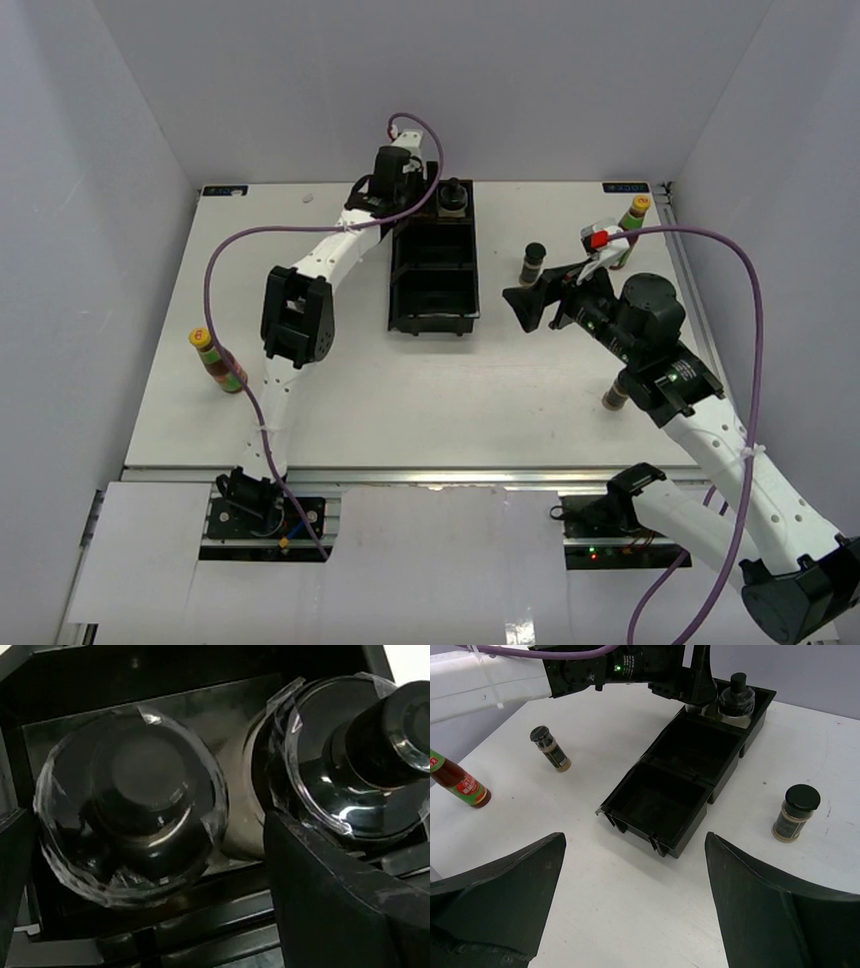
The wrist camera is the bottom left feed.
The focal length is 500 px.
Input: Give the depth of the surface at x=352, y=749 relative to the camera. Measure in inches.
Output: Maybe 5.5 in.
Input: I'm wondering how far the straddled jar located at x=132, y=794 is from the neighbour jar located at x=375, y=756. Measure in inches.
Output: Roughly 2.5 in in a straight line.
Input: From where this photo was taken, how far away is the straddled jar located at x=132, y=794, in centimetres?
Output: Estimated at 12.8 cm.
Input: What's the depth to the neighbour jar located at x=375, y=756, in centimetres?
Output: The depth is 13.4 cm.
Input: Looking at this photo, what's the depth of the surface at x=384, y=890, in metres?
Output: I'd say 0.091 m.
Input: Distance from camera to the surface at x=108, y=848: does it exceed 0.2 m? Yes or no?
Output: no
